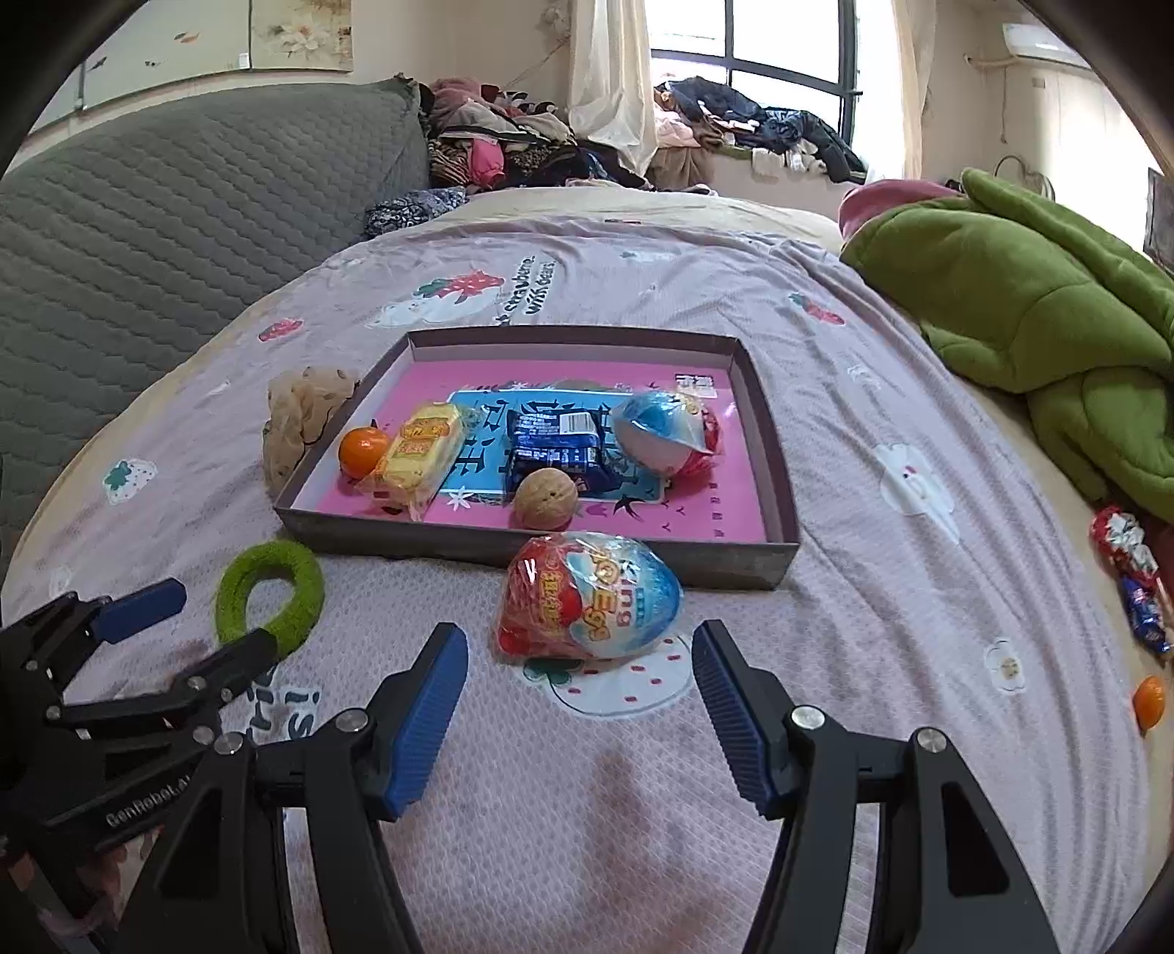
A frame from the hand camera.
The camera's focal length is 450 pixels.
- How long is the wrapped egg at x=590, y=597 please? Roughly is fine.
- close to 3 in
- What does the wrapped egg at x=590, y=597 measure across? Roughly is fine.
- Something like 2 in.
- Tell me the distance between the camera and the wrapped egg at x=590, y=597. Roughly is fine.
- Maybe 7 in.
